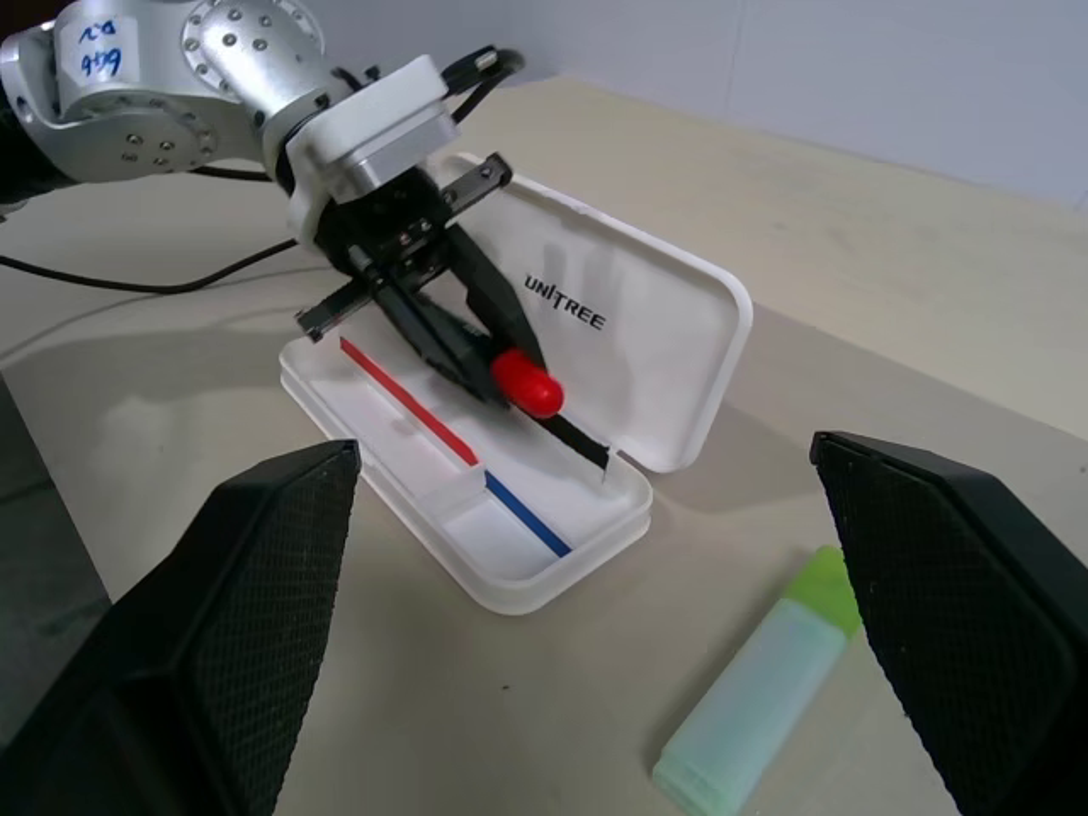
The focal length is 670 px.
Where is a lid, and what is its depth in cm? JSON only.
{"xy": [640, 323], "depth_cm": 27.7}
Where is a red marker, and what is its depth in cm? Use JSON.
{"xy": [527, 383], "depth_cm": 27.2}
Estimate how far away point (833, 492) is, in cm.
9.7
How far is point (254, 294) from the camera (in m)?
0.405
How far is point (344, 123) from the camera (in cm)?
21.3
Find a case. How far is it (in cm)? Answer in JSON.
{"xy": [515, 514], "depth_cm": 27.6}
